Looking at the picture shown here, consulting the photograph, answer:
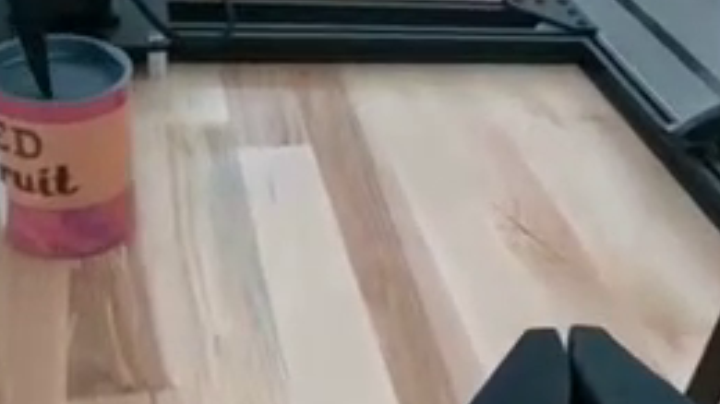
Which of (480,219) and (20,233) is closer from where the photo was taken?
(20,233)

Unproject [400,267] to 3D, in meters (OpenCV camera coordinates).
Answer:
(0.022, 0.033, 0.458)

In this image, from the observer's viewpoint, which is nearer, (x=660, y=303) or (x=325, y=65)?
(x=660, y=303)

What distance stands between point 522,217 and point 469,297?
8.3 cm

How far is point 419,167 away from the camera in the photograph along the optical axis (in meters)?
0.540

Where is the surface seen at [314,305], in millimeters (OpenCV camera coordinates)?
(-20, 49, 428)

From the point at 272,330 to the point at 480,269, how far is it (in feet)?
0.380

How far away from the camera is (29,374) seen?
1.242ft

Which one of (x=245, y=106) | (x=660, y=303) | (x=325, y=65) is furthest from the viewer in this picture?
(x=325, y=65)

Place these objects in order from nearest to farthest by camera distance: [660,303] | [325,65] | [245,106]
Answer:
[660,303]
[245,106]
[325,65]

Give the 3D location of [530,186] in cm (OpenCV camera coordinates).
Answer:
(10.3, -0.9, 53.2)

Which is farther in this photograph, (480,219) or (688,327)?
(480,219)

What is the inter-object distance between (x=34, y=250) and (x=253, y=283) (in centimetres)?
10.1

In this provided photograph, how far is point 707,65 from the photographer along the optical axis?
282.4cm

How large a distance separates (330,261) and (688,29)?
2910 millimetres

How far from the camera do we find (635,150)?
1.917 feet

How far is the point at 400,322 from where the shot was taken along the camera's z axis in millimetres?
424

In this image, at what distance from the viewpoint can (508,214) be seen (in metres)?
0.508

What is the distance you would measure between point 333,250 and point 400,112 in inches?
6.16

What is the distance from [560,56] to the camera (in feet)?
2.227

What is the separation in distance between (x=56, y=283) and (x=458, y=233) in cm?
20.1

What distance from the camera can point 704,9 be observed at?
3.215 meters

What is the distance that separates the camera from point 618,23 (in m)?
3.026
